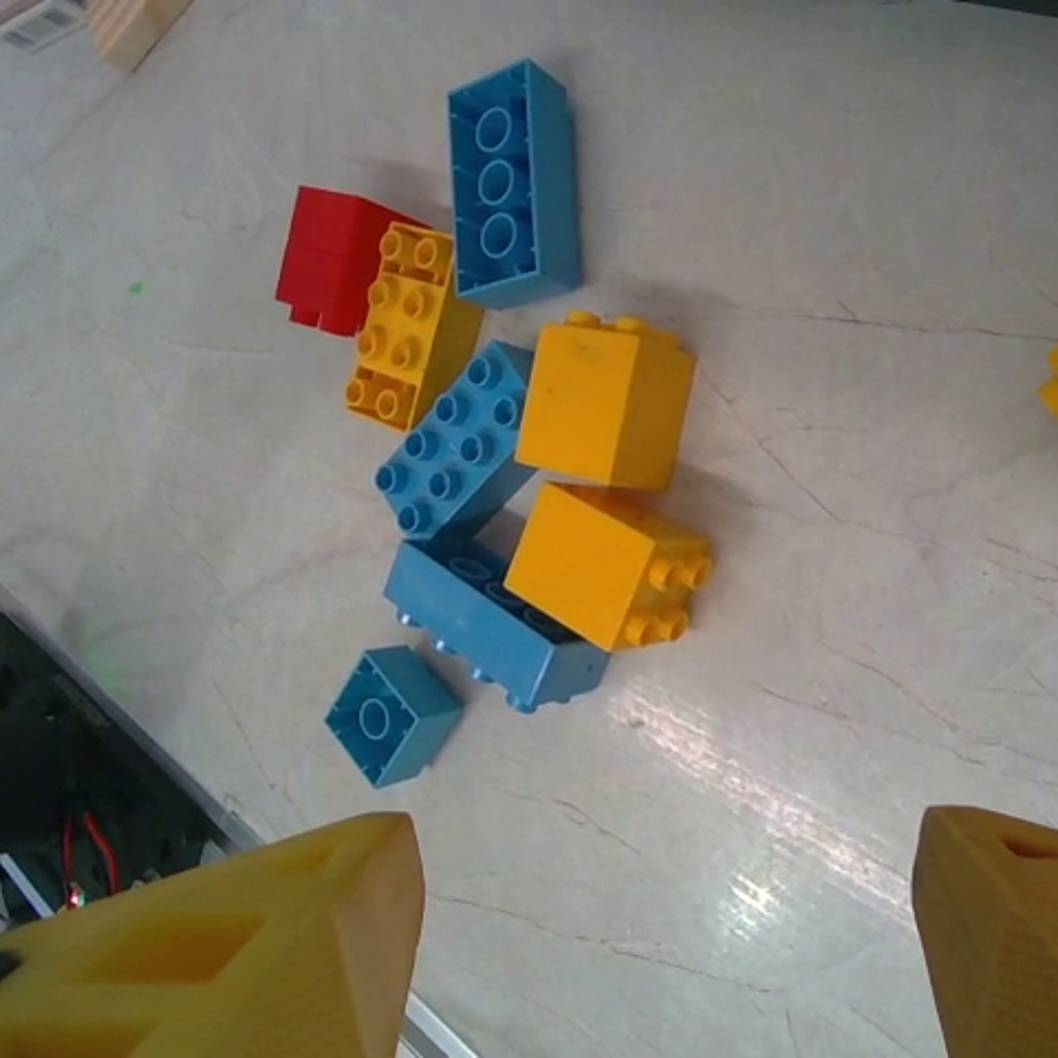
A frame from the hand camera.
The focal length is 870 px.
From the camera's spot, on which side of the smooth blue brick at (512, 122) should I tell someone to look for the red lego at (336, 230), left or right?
Left.
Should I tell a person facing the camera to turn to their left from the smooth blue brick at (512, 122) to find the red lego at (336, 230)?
No.
